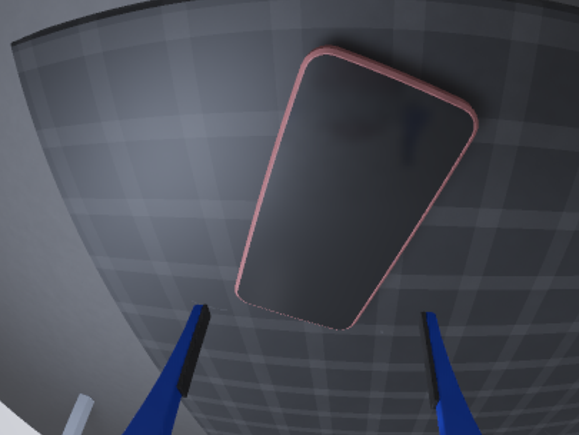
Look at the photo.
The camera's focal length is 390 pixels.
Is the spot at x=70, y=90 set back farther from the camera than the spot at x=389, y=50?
yes
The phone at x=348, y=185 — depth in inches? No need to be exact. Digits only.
6
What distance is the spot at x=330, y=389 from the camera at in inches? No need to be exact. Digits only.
11
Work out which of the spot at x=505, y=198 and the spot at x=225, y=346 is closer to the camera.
spot at x=505, y=198
